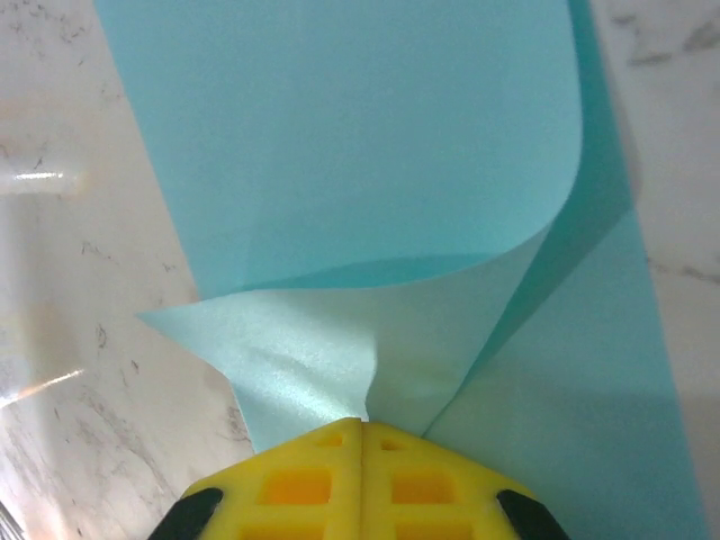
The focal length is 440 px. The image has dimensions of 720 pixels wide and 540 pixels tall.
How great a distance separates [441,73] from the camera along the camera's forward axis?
2.51 inches

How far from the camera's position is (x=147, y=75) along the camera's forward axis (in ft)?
0.36

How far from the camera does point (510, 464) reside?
7.4cm

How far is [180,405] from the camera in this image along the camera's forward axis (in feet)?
0.48

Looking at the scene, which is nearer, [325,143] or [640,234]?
[640,234]

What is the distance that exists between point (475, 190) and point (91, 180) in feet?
0.43

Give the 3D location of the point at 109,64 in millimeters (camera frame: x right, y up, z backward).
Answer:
(-68, 57, -118)

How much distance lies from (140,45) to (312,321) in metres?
0.08

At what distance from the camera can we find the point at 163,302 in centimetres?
13.4

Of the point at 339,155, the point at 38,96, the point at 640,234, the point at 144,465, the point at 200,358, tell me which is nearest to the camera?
the point at 640,234

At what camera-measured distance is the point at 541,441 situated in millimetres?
69

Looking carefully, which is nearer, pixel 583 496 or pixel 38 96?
pixel 583 496

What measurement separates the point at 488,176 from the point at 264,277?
5.7 cm

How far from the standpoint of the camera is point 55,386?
0.24 meters

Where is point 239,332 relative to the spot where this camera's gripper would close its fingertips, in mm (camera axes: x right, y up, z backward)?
(-31, 21, -18)

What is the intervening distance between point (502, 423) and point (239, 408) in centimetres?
7.8

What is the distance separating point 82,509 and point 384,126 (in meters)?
0.32

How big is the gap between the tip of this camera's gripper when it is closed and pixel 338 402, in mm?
10

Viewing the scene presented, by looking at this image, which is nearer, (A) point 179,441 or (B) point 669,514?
(B) point 669,514

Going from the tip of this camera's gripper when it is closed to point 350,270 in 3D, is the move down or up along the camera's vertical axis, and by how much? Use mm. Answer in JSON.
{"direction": "up", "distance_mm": 37}

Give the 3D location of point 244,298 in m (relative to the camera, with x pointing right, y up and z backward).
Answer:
(-0.028, -0.006, -0.106)

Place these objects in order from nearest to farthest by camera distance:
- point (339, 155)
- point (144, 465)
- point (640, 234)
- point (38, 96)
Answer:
1. point (640, 234)
2. point (339, 155)
3. point (38, 96)
4. point (144, 465)

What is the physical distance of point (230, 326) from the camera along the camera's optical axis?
0.11m

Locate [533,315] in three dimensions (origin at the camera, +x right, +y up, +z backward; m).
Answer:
(0.026, -0.006, -0.065)

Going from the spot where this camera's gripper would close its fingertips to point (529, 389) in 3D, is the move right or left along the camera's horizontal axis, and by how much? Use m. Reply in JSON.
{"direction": "right", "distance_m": 0.026}

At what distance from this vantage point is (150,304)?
141 millimetres
